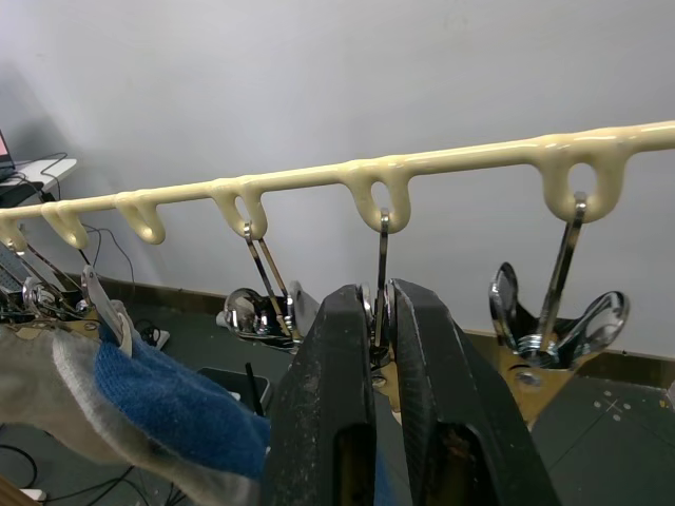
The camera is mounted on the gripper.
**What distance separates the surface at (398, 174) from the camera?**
10.9 cm.

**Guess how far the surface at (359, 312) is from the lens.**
8.5 cm.

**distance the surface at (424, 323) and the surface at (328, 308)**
2.0 cm.

